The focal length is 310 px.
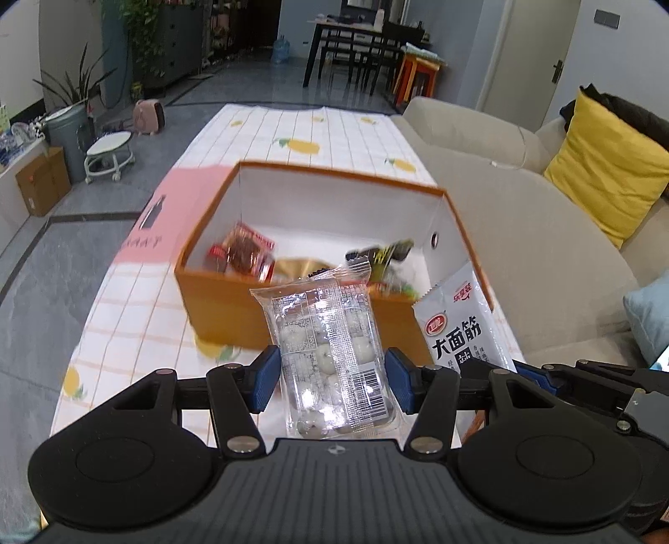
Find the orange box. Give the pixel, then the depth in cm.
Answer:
(217, 297), 26.0 cm

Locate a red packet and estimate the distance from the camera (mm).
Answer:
(246, 253), 363 mm

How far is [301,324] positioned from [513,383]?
0.104 m

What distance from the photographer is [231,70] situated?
3217 mm

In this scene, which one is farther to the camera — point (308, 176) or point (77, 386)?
point (308, 176)

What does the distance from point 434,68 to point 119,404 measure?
2814mm

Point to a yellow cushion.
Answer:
[606, 168]

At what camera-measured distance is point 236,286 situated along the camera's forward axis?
0.248 meters

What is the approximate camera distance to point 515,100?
6.662 feet

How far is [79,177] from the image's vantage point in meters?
1.148

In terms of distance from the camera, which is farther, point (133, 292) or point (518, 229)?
point (518, 229)

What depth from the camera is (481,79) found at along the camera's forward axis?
1930mm

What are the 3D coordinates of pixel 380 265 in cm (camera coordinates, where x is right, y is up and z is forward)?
(5.3, 1.8, 37.8)

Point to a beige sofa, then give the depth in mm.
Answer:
(522, 218), 641 mm

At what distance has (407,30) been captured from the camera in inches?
88.88

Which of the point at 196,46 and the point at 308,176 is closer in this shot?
the point at 308,176

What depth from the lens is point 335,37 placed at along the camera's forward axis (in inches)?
110.37

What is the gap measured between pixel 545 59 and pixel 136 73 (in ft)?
11.922

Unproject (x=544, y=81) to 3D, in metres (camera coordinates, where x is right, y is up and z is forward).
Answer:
(1.820, 1.735, 1.860)

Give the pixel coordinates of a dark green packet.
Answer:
(384, 253)

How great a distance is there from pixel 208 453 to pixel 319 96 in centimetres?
305.2

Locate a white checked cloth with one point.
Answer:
(138, 318)

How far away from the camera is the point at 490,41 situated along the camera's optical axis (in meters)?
1.670
